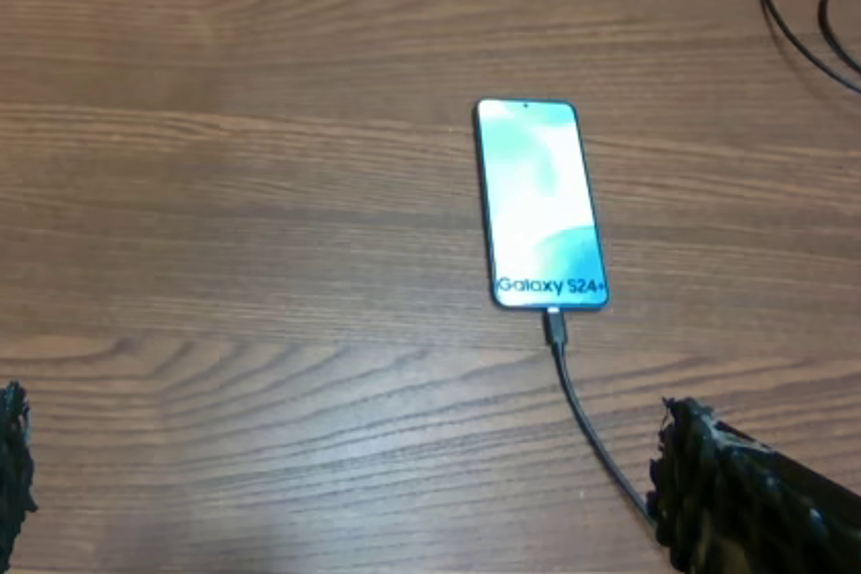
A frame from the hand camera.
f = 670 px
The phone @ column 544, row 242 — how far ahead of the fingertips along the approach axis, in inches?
The along-axis distance from the fingertips to the phone @ column 544, row 242 works out to 12.3 inches.
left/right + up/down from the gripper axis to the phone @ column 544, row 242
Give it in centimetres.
The alignment correction needed for the phone @ column 544, row 242 in the end effector's frame is 12.6 centimetres to the right and 14.3 centimetres down.
